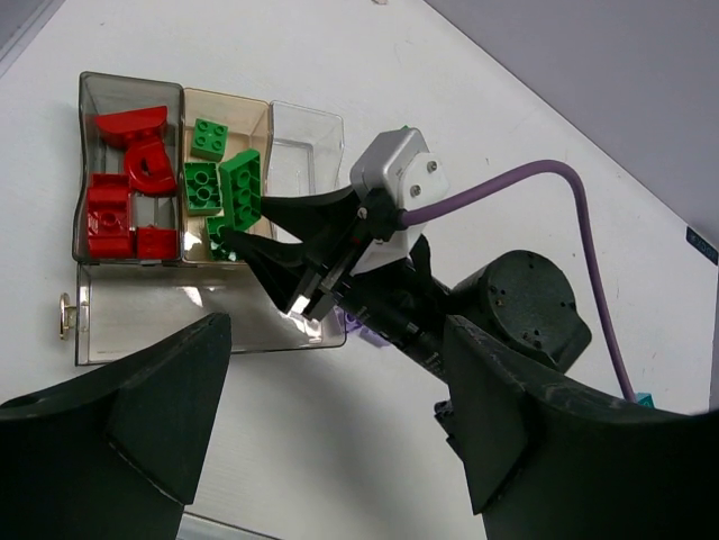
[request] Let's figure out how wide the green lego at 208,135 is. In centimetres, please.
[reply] 3.0 cm
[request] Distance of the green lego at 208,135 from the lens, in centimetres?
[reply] 43.6 cm
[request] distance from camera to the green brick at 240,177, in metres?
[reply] 0.334 m
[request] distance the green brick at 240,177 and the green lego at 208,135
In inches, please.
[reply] 5.3 in
